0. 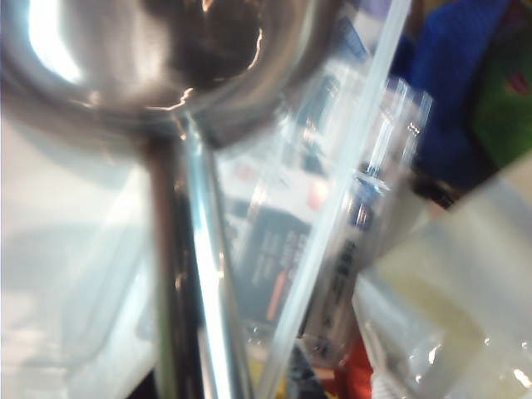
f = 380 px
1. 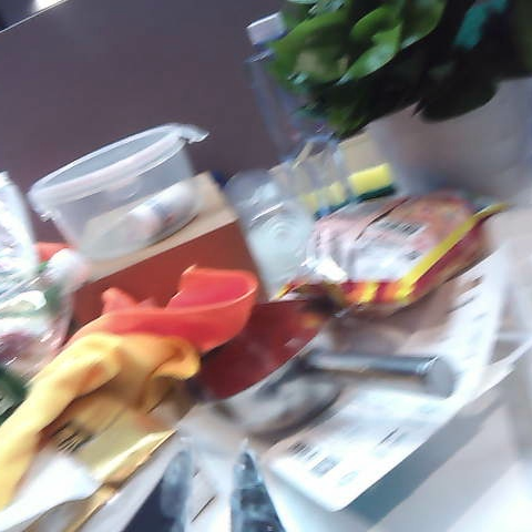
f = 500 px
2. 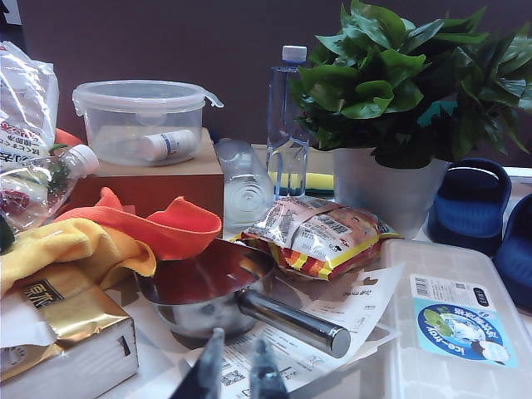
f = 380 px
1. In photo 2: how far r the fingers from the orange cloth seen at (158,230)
29.8 centimetres
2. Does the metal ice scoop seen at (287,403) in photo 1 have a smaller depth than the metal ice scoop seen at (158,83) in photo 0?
no
